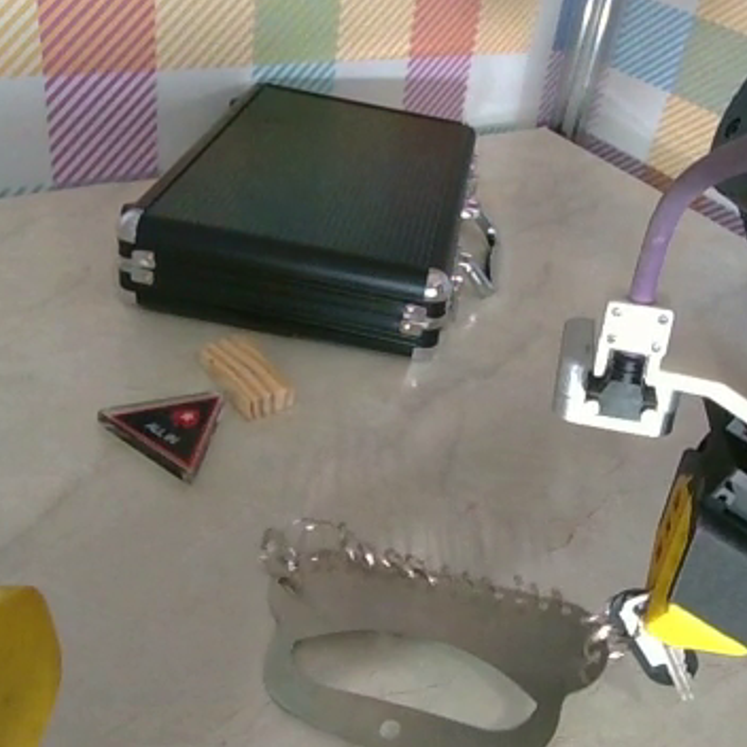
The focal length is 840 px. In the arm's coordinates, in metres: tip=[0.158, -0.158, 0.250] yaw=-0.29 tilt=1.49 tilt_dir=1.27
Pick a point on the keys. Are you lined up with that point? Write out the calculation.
Keys: pixel (650, 637)
Where the gripper would land if lowered vertically: below the image
Gap right in the image ≈ 0.106 m
Gap up in the image ≈ 0.153 m
Image right, in the arm's axes = (cos(yaw), sin(yaw)) = (cos(-0.29), sin(-0.29)) = (0.958, -0.286)
Image up, in the arm's axes = (-sin(yaw), cos(yaw)) = (0.286, 0.958)
Move = gap right * image right + gap up * image up = 0.106 * (0.958, -0.286) + 0.153 * (0.286, 0.958) = (0.145, 0.116) m
Goal = tip + move = (0.158, -0.158) + (0.145, 0.116) = (0.303, -0.042) m
Length of the move = sqrt(0.145^2 + 0.116^2) = 0.186 m
Lined up (within 0.02 m)? 0.186 >= 0.02, so no
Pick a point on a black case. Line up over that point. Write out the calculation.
Black case: pixel (310, 240)
Where the gripper would land if lowered vertically: below the image
Gap right in the image ≈ -0.069 m
Gap up in the image ≈ 0.409 m
Image right, in the arm's axes = (cos(yaw), sin(yaw)) = (cos(-0.29), sin(-0.29)) = (0.958, -0.286)
Image up, in the arm's axes = (-sin(yaw), cos(yaw)) = (0.286, 0.958)
Move = gap right * image right + gap up * image up = -0.069 * (0.958, -0.286) + 0.409 * (0.286, 0.958) = (0.051, 0.412) m
Goal = tip + move = (0.158, -0.158) + (0.051, 0.412) = (0.209, 0.254) m
Length of the move = sqrt(0.051^2 + 0.412^2) = 0.415 m
Lined up to begin with (within 0.02 m)? 0.415 >= 0.02, so no
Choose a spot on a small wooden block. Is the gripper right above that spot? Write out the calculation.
Small wooden block: pixel (247, 374)
Where the gripper would land if lowered vertically: below the image
Gap right in the image ≈ -0.087 m
Gap up in the image ≈ 0.335 m
Image right, in the arm's axes = (cos(yaw), sin(yaw)) = (cos(-0.29), sin(-0.29)) = (0.958, -0.286)
Image up, in the arm's axes = (-sin(yaw), cos(yaw)) = (0.286, 0.958)
Move = gap right * image right + gap up * image up = -0.087 * (0.958, -0.286) + 0.335 * (0.286, 0.958) = (0.012, 0.346) m
Goal = tip + move = (0.158, -0.158) + (0.012, 0.346) = (0.170, 0.188) m
Length of the move = sqrt(0.012^2 + 0.346^2) = 0.346 m
Lined up (within 0.02 m)? 0.346 >= 0.02, so no
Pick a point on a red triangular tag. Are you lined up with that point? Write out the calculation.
Red triangular tag: pixel (164, 427)
Where the gripper would land if lowered vertically: below the image
Gap right in the image ≈ -0.120 m
Gap up in the image ≈ 0.288 m
Image right, in the arm's axes = (cos(yaw), sin(yaw)) = (cos(-0.29), sin(-0.29)) = (0.958, -0.286)
Image up, in the arm's axes = (-sin(yaw), cos(yaw)) = (0.286, 0.958)
Move = gap right * image right + gap up * image up = -0.120 * (0.958, -0.286) + 0.288 * (0.286, 0.958) = (-0.033, 0.310) m
Goal = tip + move = (0.158, -0.158) + (-0.033, 0.310) = (0.125, 0.152) m
Length of the move = sqrt((-0.033)^2 + 0.310^2) = 0.312 m
Lined up (within 0.02 m)? 0.312 >= 0.02, so no
